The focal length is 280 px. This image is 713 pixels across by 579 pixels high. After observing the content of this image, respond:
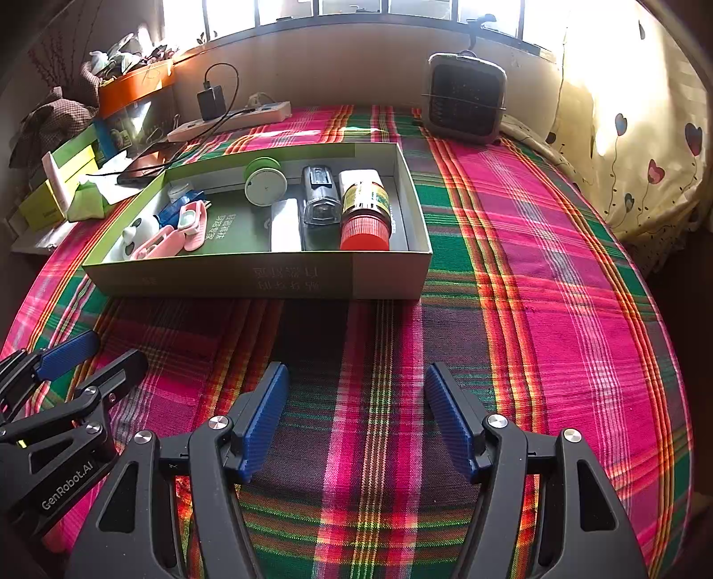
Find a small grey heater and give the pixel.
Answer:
[466, 98]

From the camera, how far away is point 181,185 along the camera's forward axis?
230 millimetres

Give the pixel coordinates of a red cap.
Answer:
(365, 234)

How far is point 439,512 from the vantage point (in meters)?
0.083

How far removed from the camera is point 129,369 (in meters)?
0.106

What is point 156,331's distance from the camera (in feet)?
0.452

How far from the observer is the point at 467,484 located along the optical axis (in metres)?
0.090

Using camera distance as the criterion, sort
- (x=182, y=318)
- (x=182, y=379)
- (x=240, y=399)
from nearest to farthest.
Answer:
(x=240, y=399)
(x=182, y=379)
(x=182, y=318)

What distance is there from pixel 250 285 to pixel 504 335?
5.58 inches

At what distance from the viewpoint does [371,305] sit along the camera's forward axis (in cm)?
14.8

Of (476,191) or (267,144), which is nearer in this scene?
(476,191)

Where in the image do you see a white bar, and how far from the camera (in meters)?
(285, 225), 0.174 meters

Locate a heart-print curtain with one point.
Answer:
(645, 169)

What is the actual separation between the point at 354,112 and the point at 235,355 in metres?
0.472

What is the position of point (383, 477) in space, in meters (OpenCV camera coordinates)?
(0.012, 0.073, 0.095)

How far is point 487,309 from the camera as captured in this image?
0.145 metres

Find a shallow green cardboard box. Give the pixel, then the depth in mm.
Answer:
(250, 278), 136 mm

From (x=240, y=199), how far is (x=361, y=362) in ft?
0.601

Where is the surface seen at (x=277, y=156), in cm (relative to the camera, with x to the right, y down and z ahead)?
(-6.9, -12.9, 21.7)

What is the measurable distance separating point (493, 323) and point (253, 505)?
0.495ft

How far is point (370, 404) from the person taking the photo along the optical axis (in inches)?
4.54

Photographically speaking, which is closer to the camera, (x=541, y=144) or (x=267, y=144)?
(x=267, y=144)
